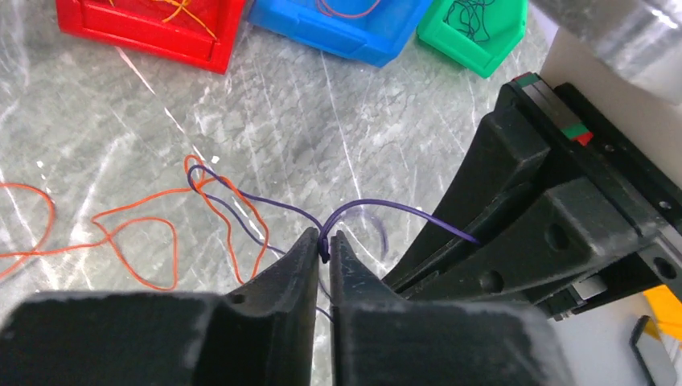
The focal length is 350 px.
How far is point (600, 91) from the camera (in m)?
0.095
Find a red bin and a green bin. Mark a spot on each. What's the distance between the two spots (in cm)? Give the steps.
Red bin: at (129, 26), depth ≈ 26.3 cm
Green bin: at (482, 51), depth ≈ 44.6 cm
Difference in the image plane ≈ 35.0 cm
Depth difference = 44.6 − 26.3 = 18.3 cm
Total distance = √(difference in the image plane² + depth difference²) = √(35.0² + 18.3²) = 39.5 cm
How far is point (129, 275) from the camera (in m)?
0.282
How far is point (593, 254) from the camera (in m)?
0.085
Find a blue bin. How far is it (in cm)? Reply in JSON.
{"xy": [367, 39], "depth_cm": 35.0}
